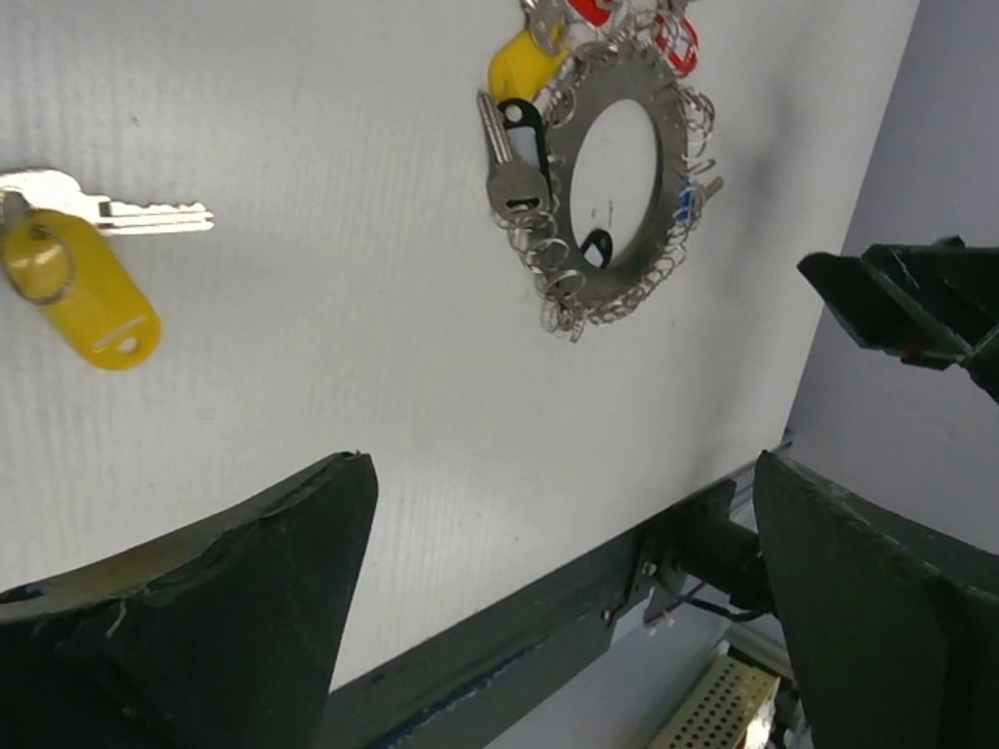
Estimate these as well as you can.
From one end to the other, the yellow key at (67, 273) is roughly 47 mm.
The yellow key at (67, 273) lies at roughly 185 mm from the camera.
